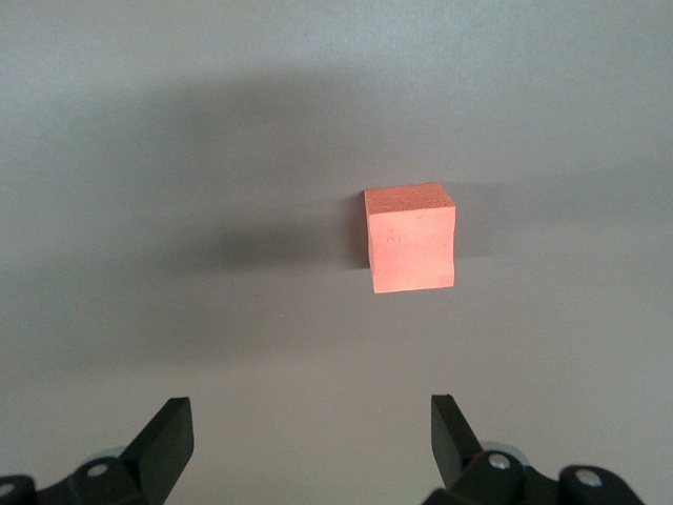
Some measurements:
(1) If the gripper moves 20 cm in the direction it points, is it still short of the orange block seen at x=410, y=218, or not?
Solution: No
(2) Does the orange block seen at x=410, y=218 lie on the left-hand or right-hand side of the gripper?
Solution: Right
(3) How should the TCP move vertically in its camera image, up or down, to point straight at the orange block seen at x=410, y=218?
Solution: Up
